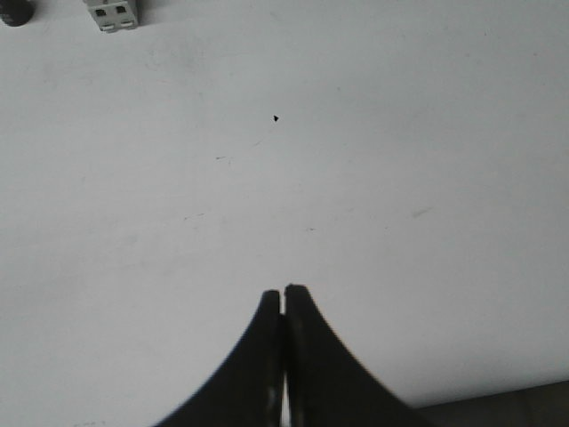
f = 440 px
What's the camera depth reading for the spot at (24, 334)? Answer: 30.6 cm
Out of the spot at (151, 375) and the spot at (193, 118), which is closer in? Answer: the spot at (151, 375)
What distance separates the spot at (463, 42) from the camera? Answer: 38.7 cm
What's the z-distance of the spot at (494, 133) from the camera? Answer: 35.2 cm
